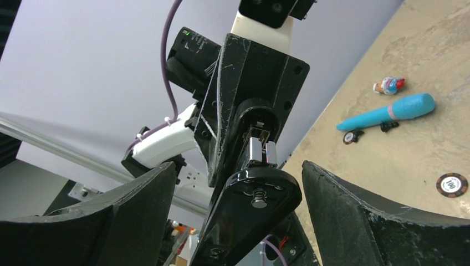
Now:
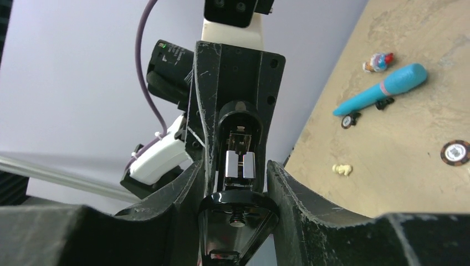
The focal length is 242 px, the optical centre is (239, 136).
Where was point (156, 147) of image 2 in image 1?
[163, 132]
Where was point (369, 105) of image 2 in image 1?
[374, 125]
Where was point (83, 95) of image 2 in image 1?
[92, 68]
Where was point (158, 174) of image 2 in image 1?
[160, 159]
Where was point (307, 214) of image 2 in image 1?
on the gripper
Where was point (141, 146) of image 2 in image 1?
[147, 128]
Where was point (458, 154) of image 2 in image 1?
[453, 186]
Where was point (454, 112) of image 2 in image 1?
[455, 146]
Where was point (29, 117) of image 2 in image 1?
[33, 82]
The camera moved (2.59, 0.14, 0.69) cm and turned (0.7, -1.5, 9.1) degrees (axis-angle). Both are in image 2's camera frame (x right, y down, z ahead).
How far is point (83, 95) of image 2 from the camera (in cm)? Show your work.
In image 1: (92, 68)
Lens distortion: small
With the camera's turn undone = (92, 68) rotated by (-0.7, 1.5, -9.1) degrees = (92, 95)
Disparity in x = 92 − 83 = 9 px, too small to triangulate
Depth by eye ≈ 73.8 cm
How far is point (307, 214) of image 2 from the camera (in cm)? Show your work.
In image 1: it moves with the camera, so can't triangulate
Depth by eye ≈ 6.9 cm
